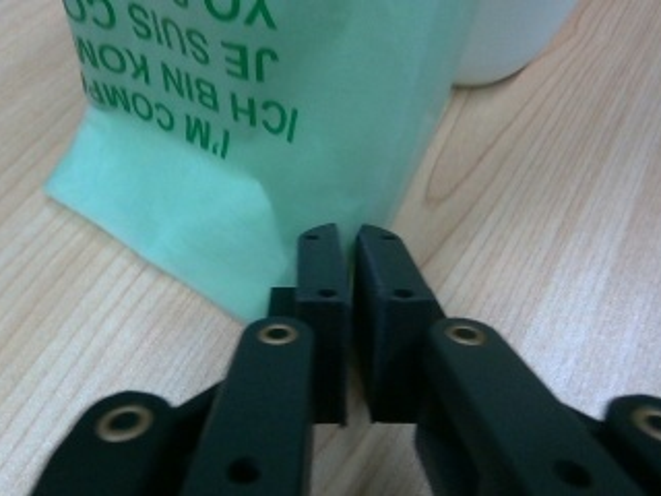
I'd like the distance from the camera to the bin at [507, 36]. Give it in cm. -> 13.1 centimetres, roughly.
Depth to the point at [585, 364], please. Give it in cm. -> Around 10.4 centimetres.
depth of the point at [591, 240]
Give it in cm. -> I'd estimate 11.9 centimetres.
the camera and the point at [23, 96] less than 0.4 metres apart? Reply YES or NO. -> YES
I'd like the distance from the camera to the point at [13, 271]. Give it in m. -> I'd estimate 0.122 metres.
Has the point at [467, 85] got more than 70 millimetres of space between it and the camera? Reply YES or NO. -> YES
